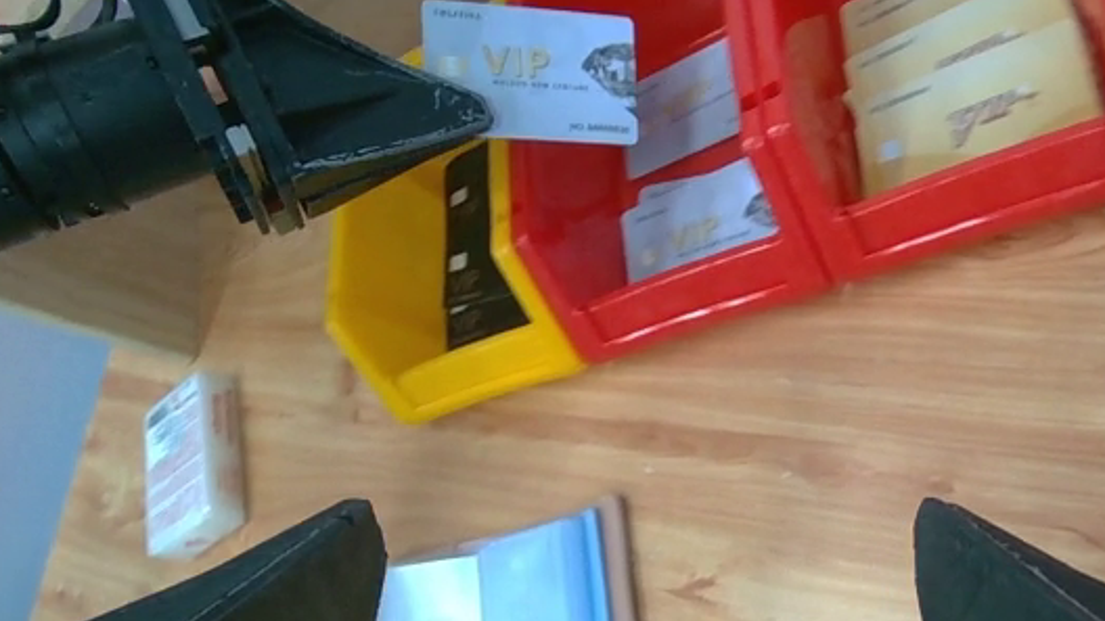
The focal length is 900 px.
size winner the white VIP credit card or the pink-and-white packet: the pink-and-white packet
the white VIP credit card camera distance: 36.1 cm
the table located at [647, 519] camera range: 40.5 cm
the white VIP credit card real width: 5.5 cm
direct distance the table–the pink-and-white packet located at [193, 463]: 33.6 cm
